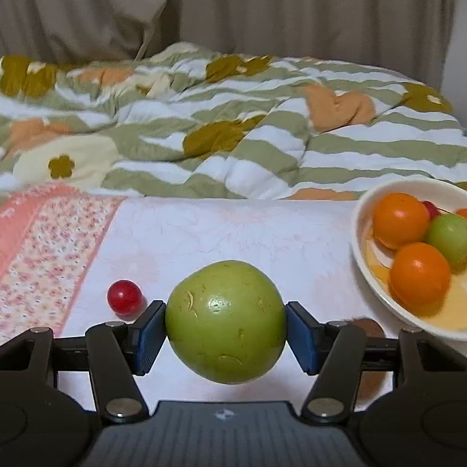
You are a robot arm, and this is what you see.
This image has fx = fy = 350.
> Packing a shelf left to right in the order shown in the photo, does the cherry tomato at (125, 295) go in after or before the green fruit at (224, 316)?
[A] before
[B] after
A
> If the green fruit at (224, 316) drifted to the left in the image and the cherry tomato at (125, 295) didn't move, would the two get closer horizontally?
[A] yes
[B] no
A
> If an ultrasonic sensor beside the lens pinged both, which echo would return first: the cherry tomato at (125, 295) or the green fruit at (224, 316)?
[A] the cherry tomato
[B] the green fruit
B
